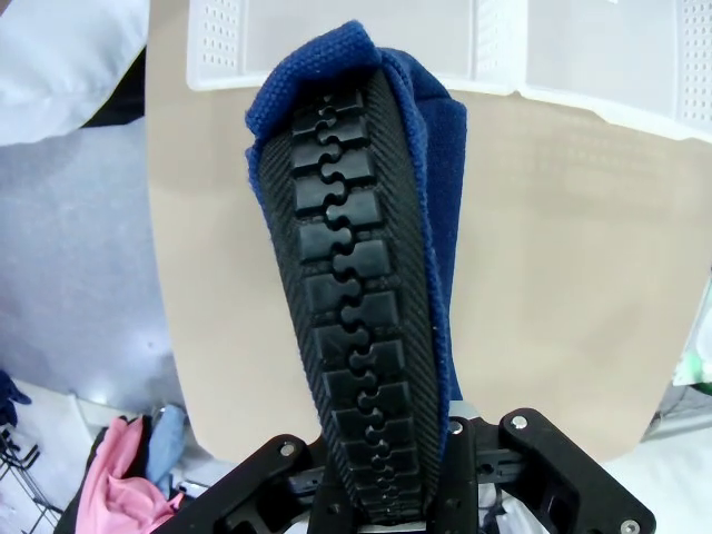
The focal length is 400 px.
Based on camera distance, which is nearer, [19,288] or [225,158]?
[225,158]

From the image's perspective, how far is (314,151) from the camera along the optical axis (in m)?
0.063

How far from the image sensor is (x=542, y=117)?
0.975 ft

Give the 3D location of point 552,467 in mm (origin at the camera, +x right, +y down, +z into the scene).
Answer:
(47, 47, 82)

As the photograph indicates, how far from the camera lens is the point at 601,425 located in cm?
42.0

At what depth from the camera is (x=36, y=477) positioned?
6.917ft

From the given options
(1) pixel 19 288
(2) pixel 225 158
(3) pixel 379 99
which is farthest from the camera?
(1) pixel 19 288

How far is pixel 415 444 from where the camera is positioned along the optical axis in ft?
0.237

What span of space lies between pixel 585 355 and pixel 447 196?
13.69 inches

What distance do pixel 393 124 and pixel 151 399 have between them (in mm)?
1928

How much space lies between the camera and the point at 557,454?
0.086m

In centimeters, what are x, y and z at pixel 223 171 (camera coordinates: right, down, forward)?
(-11.6, -8.8, 32.8)

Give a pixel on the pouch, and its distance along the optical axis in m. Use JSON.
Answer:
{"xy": [356, 256], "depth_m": 0.065}

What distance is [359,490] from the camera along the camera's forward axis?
75 mm

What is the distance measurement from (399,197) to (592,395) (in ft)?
1.499

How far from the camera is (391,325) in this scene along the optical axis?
0.219ft

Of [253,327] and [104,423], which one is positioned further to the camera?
[104,423]

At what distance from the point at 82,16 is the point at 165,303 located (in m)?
0.319
